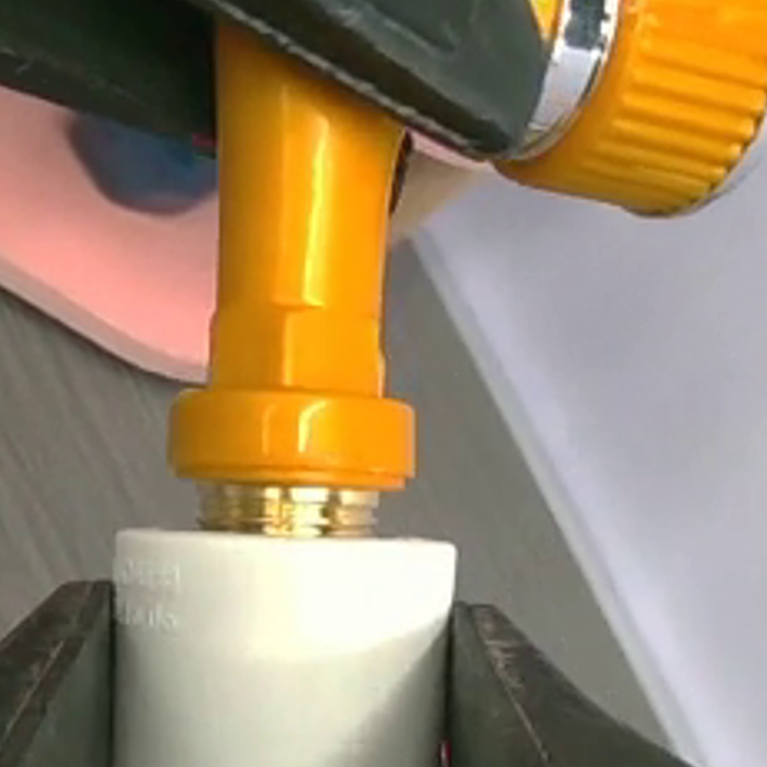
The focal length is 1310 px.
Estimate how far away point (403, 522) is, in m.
0.597
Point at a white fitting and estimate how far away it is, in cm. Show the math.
Pixel: (280, 698)
Edge pixels: (113, 678), (442, 689)
Apparent size = sqrt((442 - 113)^2 + (689 - 678)^2) = 329 px
True size ≈ 3.5 cm
Distance = focal length * true size / apparent size = 1310 * 3.5 / 329 = 13.9 cm
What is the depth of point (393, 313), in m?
0.650
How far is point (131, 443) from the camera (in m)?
0.520
